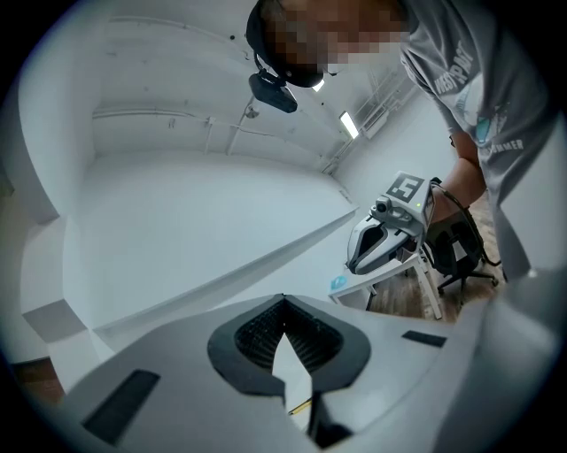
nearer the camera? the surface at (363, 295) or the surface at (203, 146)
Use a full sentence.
Comparing the surface at (363, 295) and the surface at (203, 146), the smaller distance from the camera belongs to the surface at (203, 146).
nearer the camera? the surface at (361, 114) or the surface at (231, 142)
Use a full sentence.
Comparing the surface at (361, 114) and the surface at (231, 142), the smaller distance from the camera belongs to the surface at (231, 142).
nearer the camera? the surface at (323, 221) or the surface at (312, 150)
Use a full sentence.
Comparing the surface at (323, 221) and the surface at (312, 150), the smaller distance from the camera belongs to the surface at (323, 221).
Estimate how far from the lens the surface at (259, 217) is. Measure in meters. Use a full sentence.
In this image, the depth of the surface at (259, 217) is roughly 1.16 m.
